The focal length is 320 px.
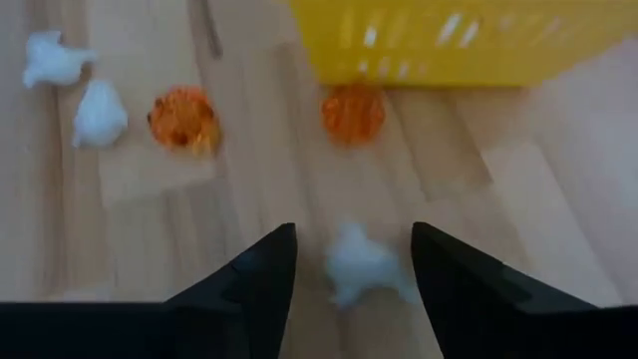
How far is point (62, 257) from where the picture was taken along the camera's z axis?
108mm

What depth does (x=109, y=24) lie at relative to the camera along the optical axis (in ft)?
0.458

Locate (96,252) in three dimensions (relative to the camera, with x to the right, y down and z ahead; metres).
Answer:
(-0.077, 0.024, 0.109)

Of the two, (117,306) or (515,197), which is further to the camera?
(515,197)

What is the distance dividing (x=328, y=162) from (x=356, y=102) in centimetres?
2.4

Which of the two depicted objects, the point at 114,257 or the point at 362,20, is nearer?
the point at 362,20

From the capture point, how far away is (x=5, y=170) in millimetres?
118

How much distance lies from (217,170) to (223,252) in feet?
0.099

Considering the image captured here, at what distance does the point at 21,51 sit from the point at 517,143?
20.5 cm

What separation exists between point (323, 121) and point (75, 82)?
10.2 centimetres

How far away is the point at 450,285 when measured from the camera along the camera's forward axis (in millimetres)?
79

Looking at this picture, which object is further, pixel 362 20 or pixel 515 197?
pixel 515 197

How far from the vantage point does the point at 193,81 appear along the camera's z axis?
0.427 ft

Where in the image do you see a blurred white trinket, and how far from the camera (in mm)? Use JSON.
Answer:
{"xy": [364, 263], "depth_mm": 107}

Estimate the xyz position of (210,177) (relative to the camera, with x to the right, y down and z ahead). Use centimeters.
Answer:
(-4.1, -0.1, 11.7)

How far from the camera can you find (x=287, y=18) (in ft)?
0.459

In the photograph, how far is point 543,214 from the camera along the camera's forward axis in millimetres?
112

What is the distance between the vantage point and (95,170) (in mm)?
118
